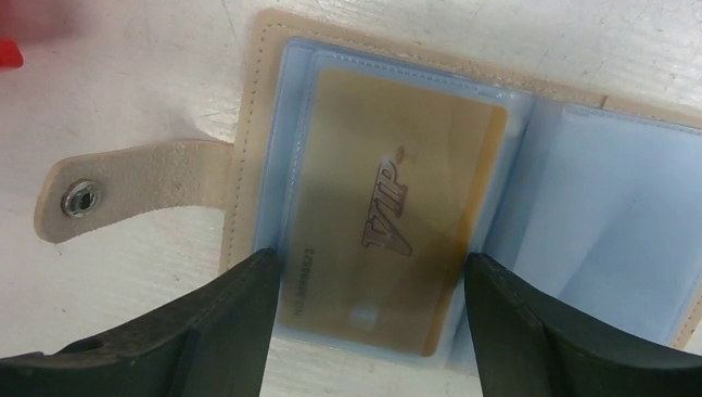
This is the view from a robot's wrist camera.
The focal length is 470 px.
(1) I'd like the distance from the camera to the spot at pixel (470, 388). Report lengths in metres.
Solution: roughly 0.172 metres
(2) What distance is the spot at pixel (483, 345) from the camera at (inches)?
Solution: roughly 4.6 inches
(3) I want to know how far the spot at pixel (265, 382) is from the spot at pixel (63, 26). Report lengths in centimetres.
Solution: roughly 13.4 centimetres
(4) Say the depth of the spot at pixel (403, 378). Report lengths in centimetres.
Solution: roughly 17.3 centimetres
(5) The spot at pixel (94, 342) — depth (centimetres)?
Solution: roughly 7.7 centimetres
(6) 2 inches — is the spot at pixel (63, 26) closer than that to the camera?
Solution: no
